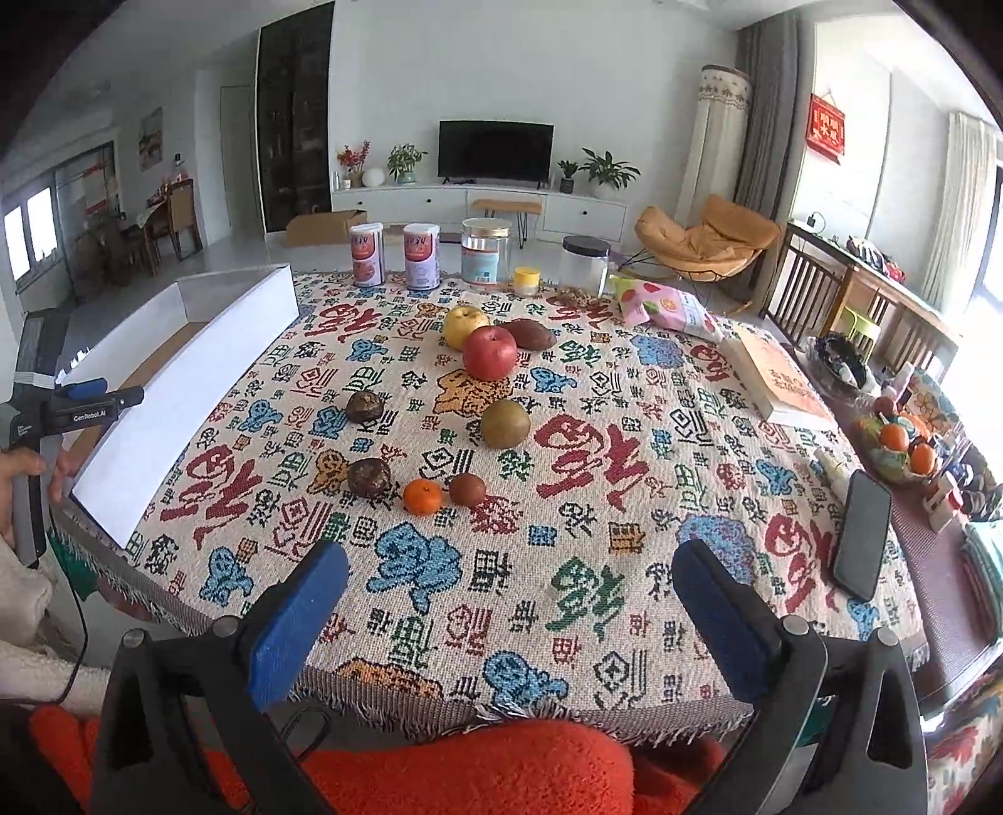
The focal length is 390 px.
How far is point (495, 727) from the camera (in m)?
0.198
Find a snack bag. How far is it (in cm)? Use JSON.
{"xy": [645, 301], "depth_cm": 59.3}
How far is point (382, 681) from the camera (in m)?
0.217
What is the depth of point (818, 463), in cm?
38.8
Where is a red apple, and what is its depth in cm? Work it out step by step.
Location: (489, 349)
Edges: (462, 353), (518, 353)
Span in the image = 518 - 462 = 56 px
Real span: about 6.5 cm
Distance = focal length * real span / span in the image = 390 * 6.5 / 56 = 45.3 cm
